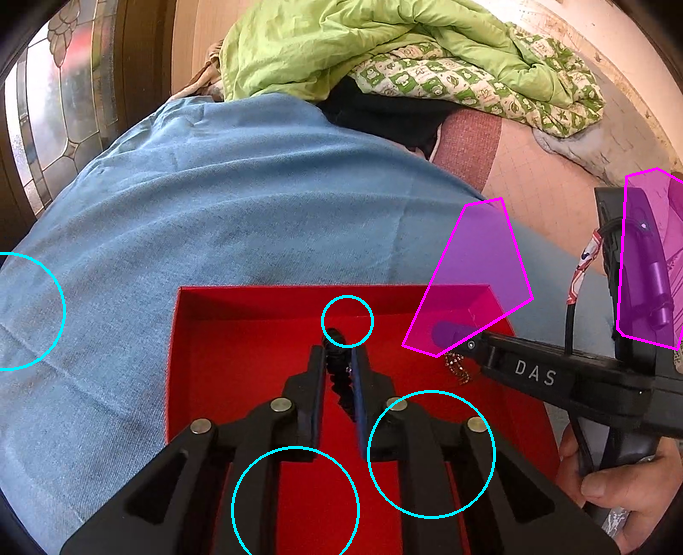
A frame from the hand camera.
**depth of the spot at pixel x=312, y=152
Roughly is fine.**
Estimated at 0.30 m.

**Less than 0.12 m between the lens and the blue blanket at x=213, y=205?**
No

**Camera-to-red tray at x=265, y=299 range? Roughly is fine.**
Close to 0.15 m.

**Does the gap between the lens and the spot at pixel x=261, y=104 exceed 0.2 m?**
Yes

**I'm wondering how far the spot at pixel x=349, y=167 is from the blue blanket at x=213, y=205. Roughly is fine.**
Around 0.18 m, point to point.

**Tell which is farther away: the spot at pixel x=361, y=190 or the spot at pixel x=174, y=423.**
The spot at pixel x=361, y=190, I'd say.

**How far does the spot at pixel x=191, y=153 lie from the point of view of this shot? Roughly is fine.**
Somewhere near 0.26 m.

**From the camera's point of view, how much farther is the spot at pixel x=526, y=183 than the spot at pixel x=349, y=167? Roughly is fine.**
It's 0.08 m deeper.

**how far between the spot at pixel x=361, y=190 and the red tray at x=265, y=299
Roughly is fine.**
Around 0.20 m, point to point.

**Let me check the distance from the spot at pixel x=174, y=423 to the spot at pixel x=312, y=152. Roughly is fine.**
Around 0.31 m.

